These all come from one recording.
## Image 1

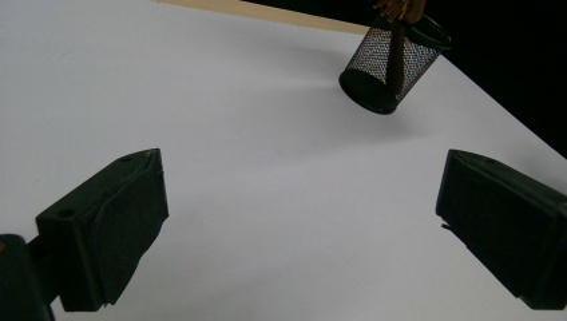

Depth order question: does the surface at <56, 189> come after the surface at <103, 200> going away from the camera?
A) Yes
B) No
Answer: A
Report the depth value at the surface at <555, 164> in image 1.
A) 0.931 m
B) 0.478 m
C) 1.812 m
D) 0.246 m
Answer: B
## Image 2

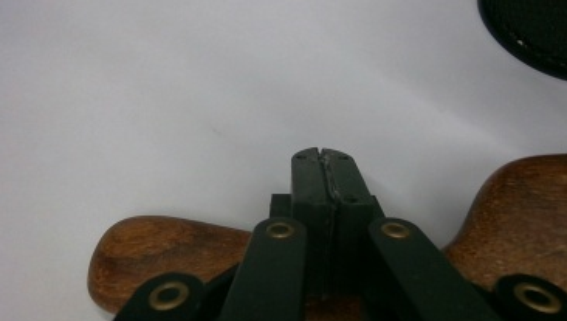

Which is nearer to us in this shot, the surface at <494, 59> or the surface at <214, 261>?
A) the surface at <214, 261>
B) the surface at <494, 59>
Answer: A
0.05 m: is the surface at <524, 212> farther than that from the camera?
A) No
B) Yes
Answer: B
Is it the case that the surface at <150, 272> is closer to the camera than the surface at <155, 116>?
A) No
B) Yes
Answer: B
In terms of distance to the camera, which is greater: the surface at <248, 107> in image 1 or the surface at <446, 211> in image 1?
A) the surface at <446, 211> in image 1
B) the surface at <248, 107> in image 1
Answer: B
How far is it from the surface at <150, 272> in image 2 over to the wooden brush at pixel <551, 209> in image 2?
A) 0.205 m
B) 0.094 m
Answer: B
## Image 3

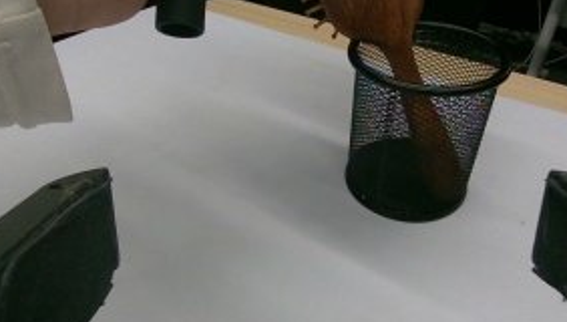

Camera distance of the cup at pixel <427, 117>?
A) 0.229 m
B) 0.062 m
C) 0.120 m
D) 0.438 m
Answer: A
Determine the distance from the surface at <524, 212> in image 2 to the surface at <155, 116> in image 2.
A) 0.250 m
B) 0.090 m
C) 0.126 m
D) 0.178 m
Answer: C
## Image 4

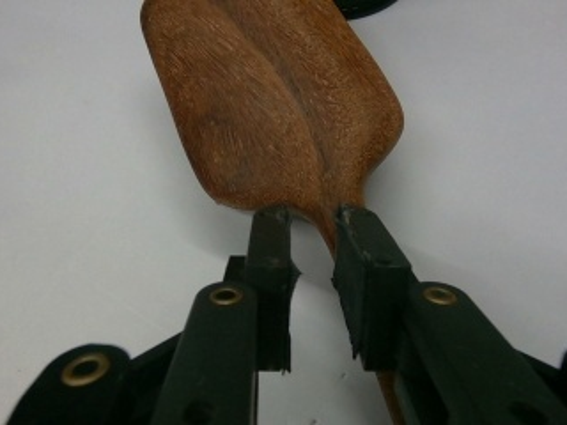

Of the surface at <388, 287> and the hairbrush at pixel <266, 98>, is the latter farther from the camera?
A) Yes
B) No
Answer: A
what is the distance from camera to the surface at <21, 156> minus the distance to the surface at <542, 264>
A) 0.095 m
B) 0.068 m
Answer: B
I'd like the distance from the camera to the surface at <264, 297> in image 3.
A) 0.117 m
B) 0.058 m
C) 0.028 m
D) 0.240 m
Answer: D
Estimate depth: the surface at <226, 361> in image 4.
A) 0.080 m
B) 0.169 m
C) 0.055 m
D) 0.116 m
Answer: C
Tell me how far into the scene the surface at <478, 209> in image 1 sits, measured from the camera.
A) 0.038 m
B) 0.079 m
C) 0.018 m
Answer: B
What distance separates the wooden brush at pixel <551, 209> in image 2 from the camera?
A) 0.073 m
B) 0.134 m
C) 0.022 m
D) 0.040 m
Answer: A
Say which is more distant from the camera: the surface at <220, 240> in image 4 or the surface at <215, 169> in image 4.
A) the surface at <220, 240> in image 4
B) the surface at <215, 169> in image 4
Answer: A
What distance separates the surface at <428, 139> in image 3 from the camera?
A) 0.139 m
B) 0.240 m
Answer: B
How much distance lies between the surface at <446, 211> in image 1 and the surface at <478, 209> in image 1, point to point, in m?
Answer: 0.011 m.
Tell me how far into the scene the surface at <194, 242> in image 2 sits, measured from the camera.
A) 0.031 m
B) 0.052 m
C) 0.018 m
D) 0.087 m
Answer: D
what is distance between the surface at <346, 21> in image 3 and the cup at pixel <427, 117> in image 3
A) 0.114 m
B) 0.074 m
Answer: B
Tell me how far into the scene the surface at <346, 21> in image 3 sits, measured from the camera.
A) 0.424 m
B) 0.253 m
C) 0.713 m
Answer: B
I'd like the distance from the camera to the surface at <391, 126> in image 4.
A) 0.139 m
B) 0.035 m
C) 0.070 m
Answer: A
